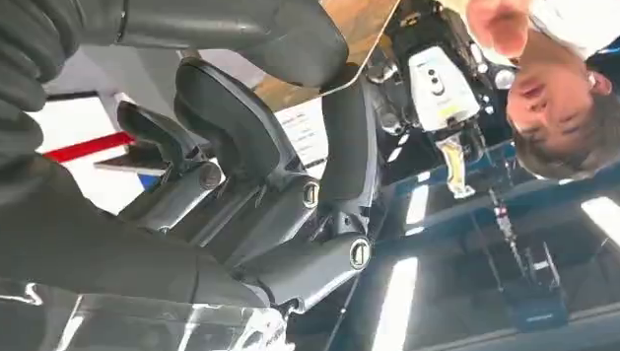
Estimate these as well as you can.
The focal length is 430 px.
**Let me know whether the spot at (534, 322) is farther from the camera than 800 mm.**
Yep

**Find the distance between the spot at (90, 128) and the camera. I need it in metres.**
3.424 m

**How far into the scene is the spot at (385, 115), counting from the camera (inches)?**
82.3 in

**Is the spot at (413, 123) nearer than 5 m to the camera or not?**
Yep

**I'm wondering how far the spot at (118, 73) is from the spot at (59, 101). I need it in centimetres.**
236.0 cm

